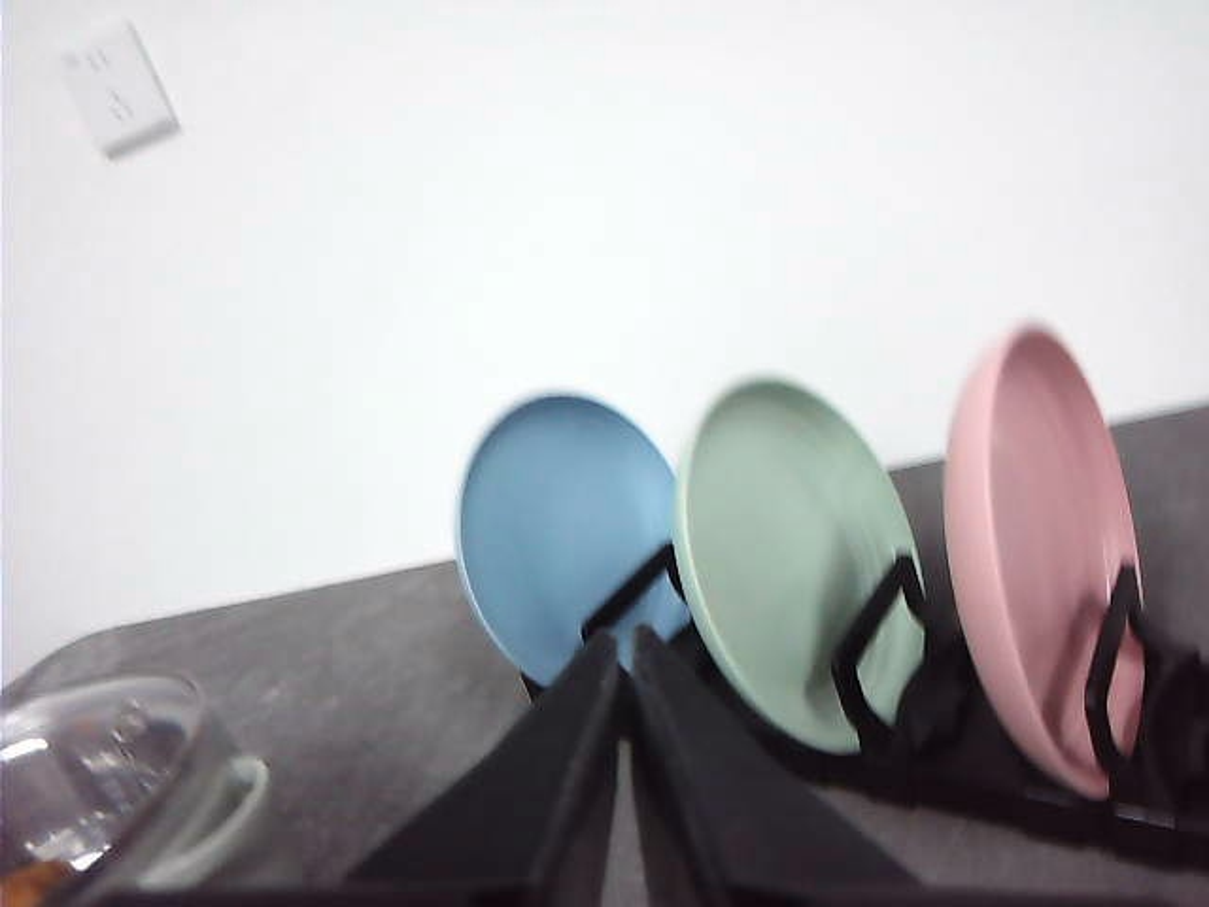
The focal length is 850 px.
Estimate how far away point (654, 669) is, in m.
0.11
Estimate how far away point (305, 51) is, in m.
0.73
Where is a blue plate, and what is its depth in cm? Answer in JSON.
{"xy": [558, 530], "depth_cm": 57.6}
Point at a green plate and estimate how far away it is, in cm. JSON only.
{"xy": [794, 567], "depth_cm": 48.3}
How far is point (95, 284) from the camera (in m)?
0.85
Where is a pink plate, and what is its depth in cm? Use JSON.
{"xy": [1039, 548], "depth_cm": 41.8}
